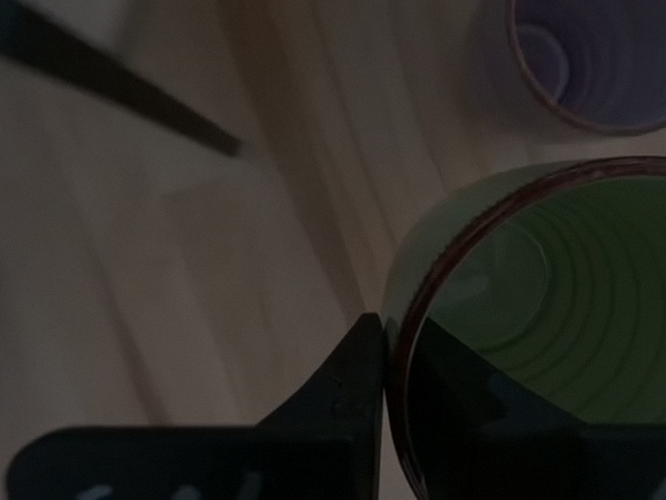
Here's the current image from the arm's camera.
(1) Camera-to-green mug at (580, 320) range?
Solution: 5.7in
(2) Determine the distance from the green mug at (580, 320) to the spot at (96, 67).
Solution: 6.2in
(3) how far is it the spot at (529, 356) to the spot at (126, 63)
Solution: 10.0in
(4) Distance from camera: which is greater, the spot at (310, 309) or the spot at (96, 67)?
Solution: The spot at (310, 309)
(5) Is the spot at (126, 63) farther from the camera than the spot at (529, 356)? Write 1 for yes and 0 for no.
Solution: 1
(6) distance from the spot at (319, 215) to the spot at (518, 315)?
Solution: 5.5in
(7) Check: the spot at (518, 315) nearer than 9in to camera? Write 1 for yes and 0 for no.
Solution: 1
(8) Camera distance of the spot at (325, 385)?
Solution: 2.7in
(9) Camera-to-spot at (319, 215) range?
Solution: 10.6in
